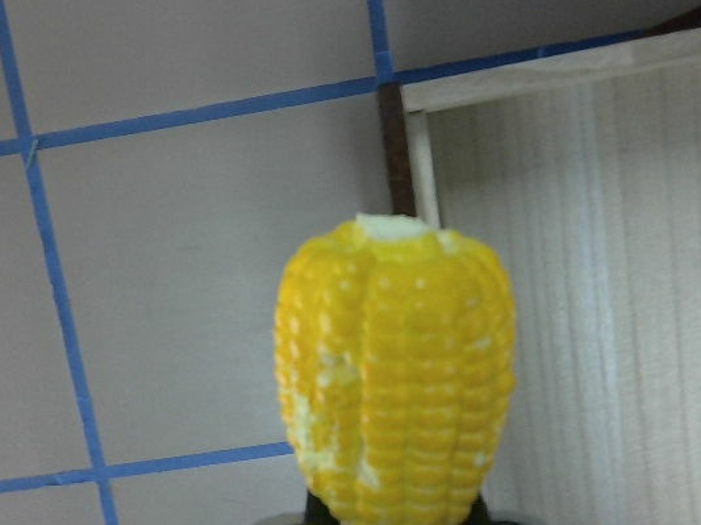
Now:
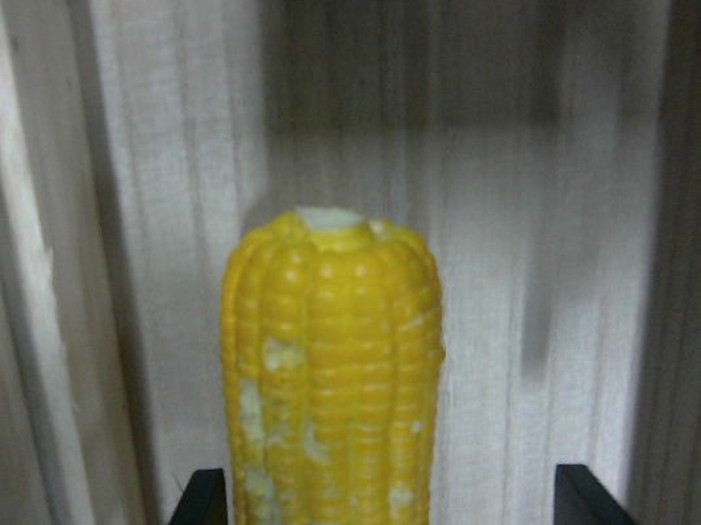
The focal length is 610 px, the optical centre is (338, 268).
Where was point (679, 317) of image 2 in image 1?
out of view
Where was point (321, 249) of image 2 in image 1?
moved
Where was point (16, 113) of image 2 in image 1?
[429, 175]
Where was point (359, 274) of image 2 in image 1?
moved
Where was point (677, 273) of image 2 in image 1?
out of view
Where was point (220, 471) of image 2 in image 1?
on the gripper
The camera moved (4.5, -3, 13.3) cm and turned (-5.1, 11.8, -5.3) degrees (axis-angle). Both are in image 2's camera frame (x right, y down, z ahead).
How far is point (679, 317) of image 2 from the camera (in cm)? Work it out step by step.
In image 1: out of view, so can't triangulate
Depth: about 17.3 cm
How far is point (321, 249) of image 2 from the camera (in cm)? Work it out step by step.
In image 1: it moved, so can't triangulate
Depth: about 11.7 cm
